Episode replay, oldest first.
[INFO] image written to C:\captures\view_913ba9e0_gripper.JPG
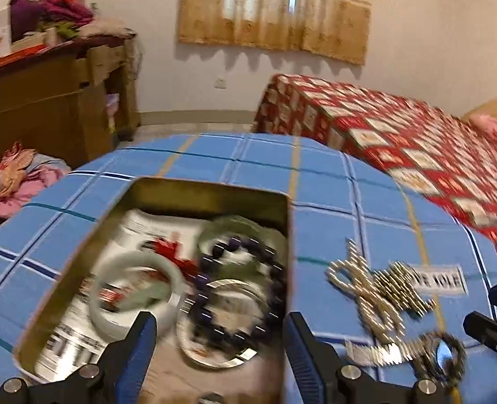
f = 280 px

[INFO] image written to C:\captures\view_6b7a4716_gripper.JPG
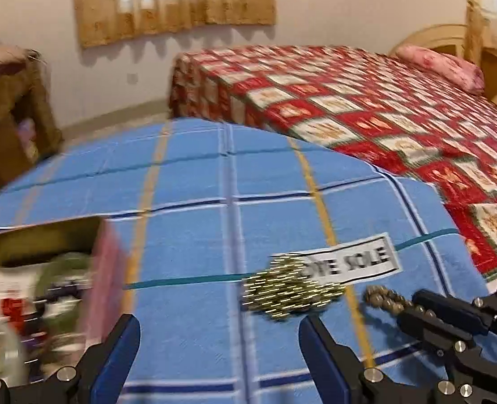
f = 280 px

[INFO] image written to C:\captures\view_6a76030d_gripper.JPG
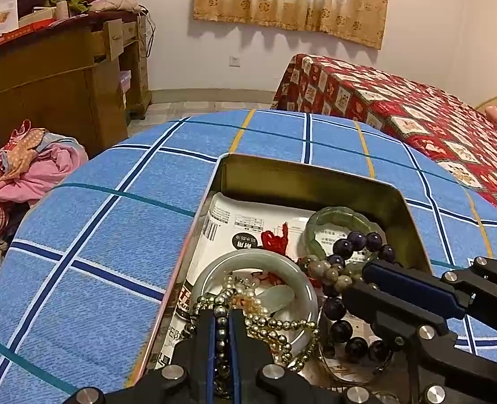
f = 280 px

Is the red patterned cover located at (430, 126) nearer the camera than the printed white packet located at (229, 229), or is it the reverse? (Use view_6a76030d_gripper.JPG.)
the printed white packet
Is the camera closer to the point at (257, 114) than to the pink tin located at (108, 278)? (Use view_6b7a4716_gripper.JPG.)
no
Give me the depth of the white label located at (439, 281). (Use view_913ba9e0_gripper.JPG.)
~22.8 cm
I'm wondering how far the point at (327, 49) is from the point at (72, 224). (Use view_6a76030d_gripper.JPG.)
~231.7 cm
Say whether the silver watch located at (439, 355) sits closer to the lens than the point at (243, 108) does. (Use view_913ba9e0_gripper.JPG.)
yes
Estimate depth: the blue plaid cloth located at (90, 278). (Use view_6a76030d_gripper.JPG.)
~14.7 cm
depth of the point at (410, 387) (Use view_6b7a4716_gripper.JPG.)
~6.1 cm
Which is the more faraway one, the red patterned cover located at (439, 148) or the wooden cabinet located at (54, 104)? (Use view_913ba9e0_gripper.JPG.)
the wooden cabinet
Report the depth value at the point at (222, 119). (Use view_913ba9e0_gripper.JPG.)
~224.0 cm
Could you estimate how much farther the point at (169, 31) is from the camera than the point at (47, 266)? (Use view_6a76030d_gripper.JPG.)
~155.7 cm
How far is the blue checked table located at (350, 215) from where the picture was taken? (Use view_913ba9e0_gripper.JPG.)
~29.5 cm
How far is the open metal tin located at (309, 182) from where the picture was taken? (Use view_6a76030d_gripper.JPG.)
~21.6 cm
